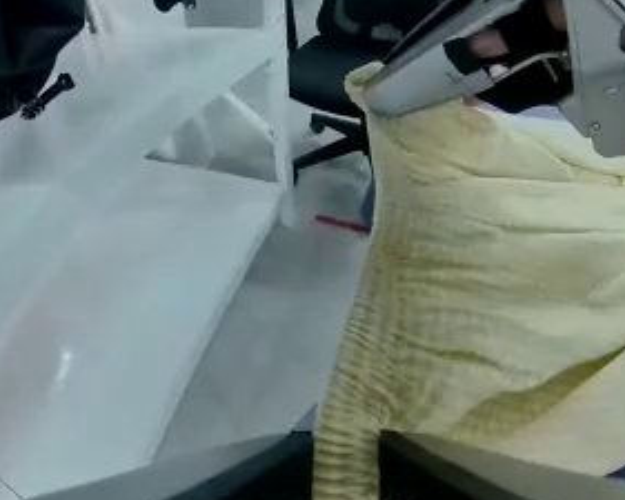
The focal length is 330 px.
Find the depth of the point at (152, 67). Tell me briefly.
From where the picture was taken, the point at (152, 67) is about 51 centimeters away.
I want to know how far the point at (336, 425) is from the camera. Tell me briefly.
The range from the camera to the point at (336, 425) is 11 centimeters.
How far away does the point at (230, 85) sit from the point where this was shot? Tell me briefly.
The estimated depth of the point at (230, 85) from the camera is 56 centimeters.
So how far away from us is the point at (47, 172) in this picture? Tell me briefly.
The camera is separated from the point at (47, 172) by 32 centimeters.
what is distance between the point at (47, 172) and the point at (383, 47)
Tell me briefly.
Taking depth into account, the point at (47, 172) and the point at (383, 47) are 109 centimeters apart.
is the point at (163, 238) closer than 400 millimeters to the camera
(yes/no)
No.
